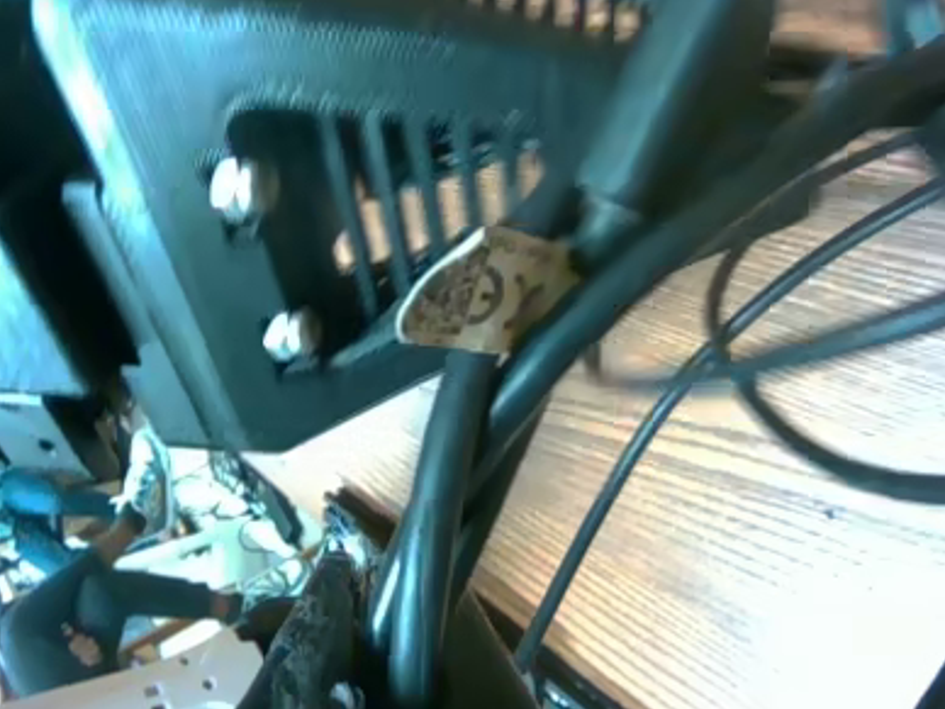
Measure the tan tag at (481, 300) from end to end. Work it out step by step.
True span ≈ 1.6 cm
Opposite edges: (435, 347), (544, 238)
Apparent span = √((544 - 435)² + (347 - 238)²) = 154 px
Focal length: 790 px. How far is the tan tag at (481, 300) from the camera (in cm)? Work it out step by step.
Distance = focal length × true span / apparent span = 790 × 1.6 / 154 = 8.2 cm
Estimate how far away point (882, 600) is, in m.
0.32
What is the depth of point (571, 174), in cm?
8.3
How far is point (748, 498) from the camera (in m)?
0.36
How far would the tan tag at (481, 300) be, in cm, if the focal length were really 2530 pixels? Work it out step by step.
Distance = focal length × true span / apparent span = 2530 × 1.6 / 154 = 26.3 cm
